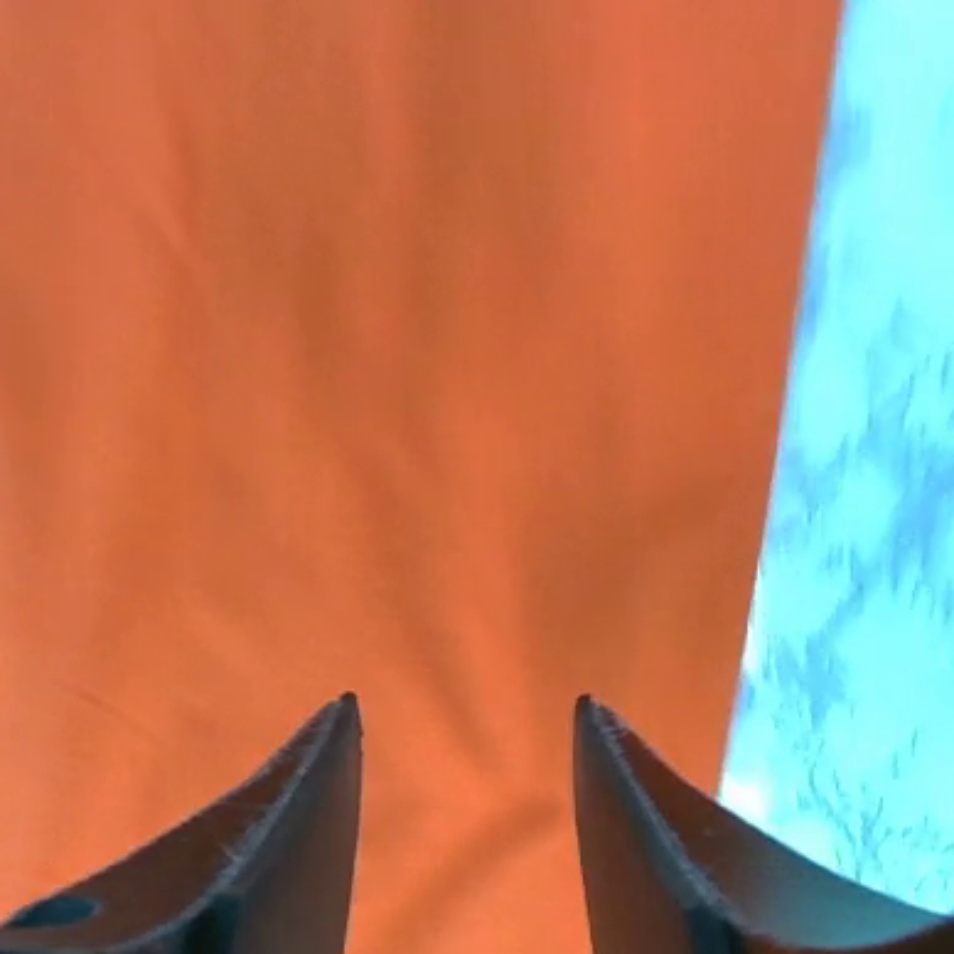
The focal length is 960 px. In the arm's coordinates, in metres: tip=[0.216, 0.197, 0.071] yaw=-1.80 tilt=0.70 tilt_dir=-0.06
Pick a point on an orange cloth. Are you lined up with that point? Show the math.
Orange cloth: at (365, 320)
Where the gripper would land if it went straight down: (510, 628)
Offset right in the picture: about -0.031 m
Offset up in the picture: about 0.068 m
Picture right, in the arm's axes = (cos(yaw), sin(yaw)) = (cos(-1.80), sin(-1.80)) = (-0.227, -0.974)
Picture up, in the arm's axes = (-sin(yaw), cos(yaw)) = (0.974, -0.227)
Move = offset right * picture right + offset up * picture up = -0.031 * (-0.227, -0.974) + 0.068 * (0.974, -0.227) = (0.073, 0.015) m
Target = tip + move = (0.216, 0.197) + (0.073, 0.015) = (0.289, 0.212) m
Distance to move = sqrt(0.073^2 + 0.015^2) = 0.075 m
Lined up (within 0.02 m)? 0.075 >= 0.02, so no
